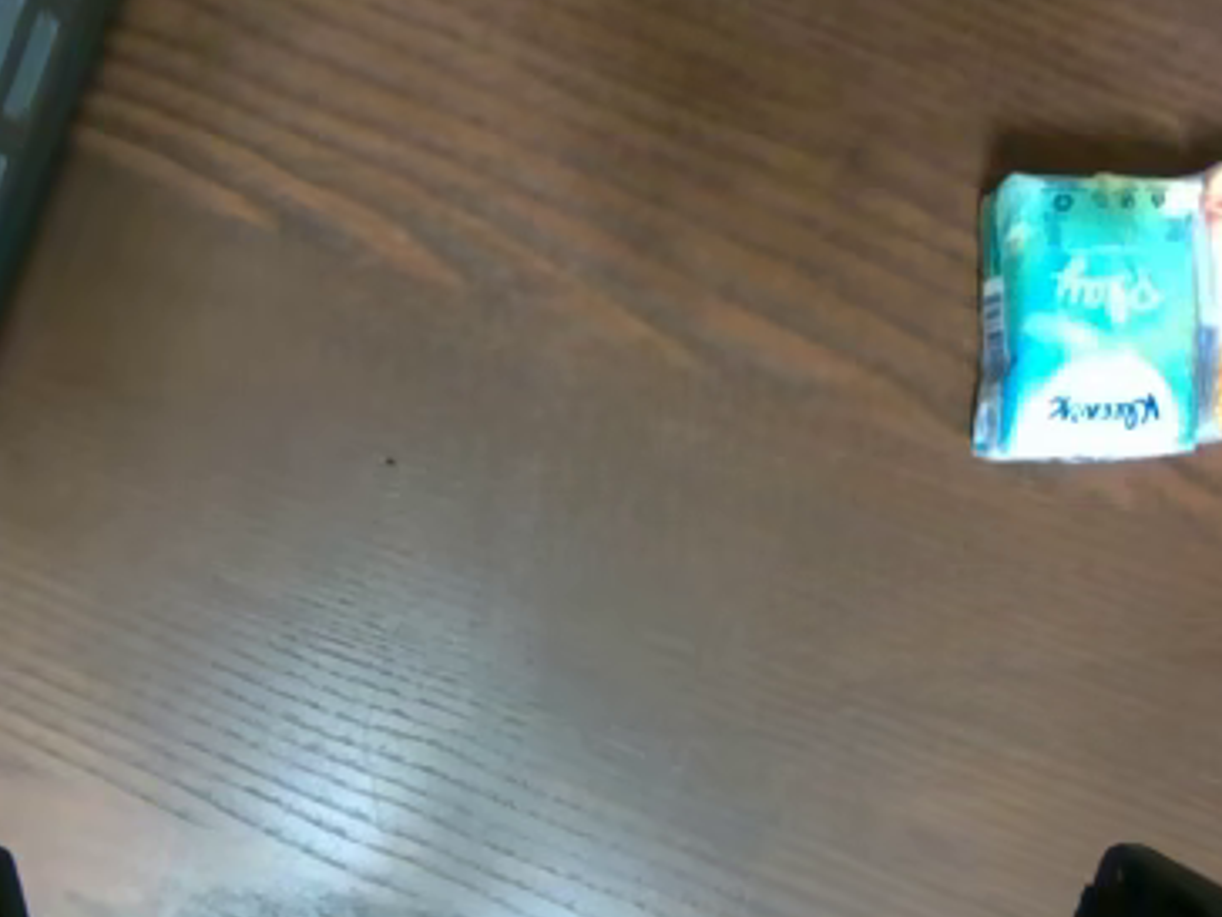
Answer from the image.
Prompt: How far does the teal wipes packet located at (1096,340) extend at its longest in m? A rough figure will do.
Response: about 0.07 m

